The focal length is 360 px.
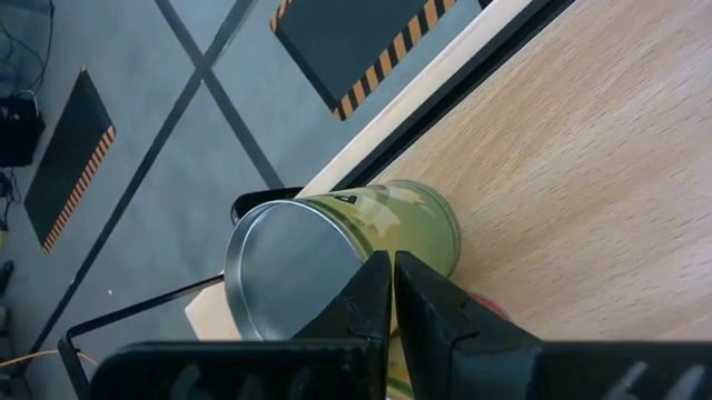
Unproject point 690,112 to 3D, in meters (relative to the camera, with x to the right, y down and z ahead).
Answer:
(0.131, -0.036, 0.141)

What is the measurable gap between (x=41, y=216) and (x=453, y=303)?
3269mm

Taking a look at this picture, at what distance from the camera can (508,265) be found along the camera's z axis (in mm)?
182

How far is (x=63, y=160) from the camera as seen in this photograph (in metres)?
2.22

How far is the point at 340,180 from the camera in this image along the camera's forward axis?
0.27 meters

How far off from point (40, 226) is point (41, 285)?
0.47 metres

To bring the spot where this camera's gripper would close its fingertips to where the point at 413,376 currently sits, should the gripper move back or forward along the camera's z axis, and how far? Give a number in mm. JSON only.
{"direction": "back", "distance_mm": 29}

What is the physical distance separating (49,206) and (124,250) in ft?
2.94

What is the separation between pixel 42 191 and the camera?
7.927 ft

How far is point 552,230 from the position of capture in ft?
0.56

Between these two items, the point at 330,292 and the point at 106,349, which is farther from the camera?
the point at 106,349

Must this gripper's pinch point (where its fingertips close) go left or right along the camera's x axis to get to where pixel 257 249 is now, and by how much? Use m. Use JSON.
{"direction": "left", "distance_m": 0.050}

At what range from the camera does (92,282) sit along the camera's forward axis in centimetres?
224.3

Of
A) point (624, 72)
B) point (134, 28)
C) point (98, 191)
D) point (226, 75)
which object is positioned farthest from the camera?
point (98, 191)

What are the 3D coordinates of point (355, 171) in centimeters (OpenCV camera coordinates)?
(-0.3, -2.2, 25.4)

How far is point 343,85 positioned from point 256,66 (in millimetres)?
404

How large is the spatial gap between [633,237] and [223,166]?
153.5 cm

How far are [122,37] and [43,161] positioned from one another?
1.24m

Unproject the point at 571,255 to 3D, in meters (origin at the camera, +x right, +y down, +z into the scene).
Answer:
(0.100, 0.024, 0.168)

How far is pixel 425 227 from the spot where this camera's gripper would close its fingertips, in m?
0.06

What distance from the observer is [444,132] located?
0.630 feet

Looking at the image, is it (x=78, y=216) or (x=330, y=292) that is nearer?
(x=330, y=292)

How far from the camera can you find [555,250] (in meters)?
0.17

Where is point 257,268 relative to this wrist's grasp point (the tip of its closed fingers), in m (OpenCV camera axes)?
(-0.050, 0.006, 0.032)

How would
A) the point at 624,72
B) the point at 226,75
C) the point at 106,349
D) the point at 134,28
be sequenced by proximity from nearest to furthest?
the point at 624,72, the point at 226,75, the point at 134,28, the point at 106,349

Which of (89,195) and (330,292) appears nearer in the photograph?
(330,292)

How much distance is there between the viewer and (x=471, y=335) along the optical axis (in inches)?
2.31
